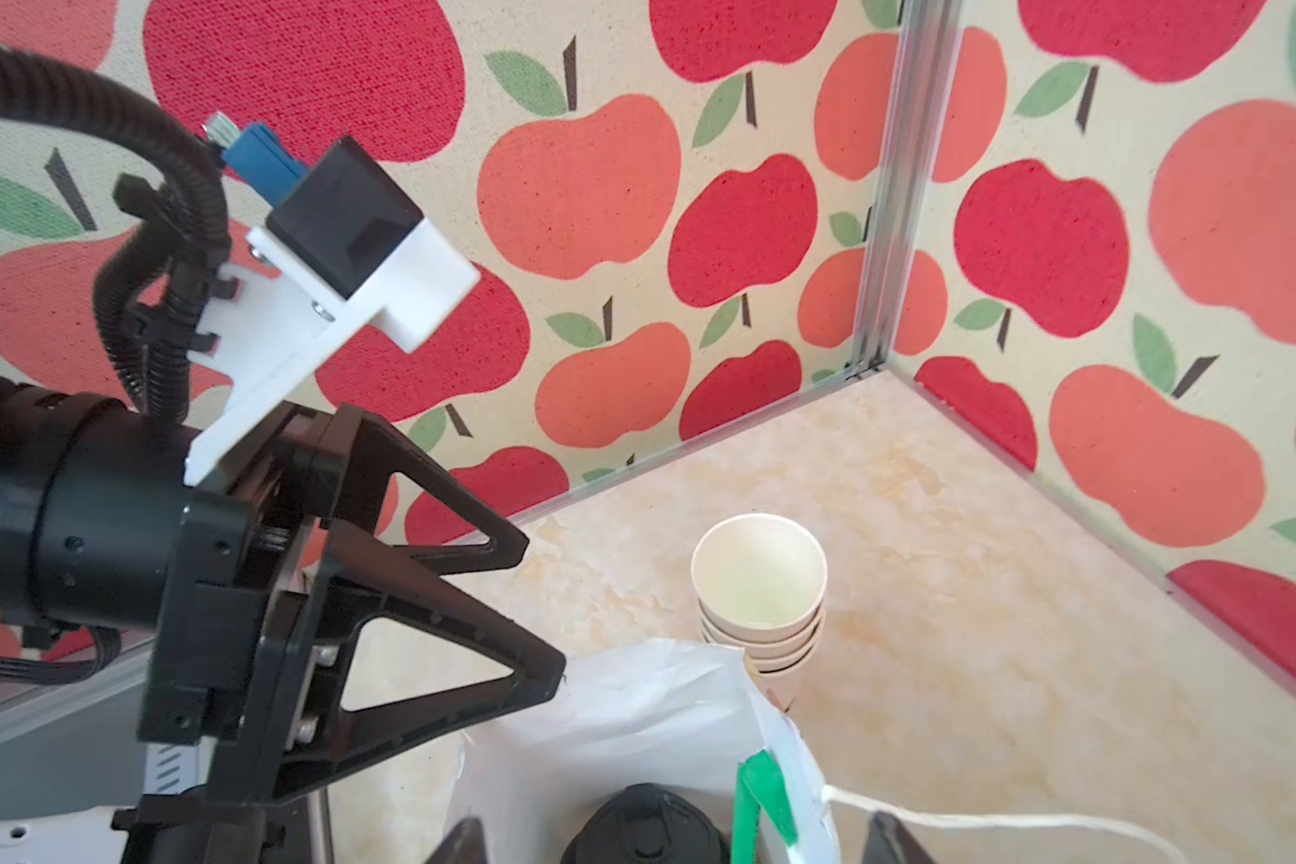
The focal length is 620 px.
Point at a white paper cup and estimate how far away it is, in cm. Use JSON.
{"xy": [758, 570], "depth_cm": 43.4}
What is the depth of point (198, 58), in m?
0.39
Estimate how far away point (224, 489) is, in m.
0.15
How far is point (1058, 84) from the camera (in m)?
0.53
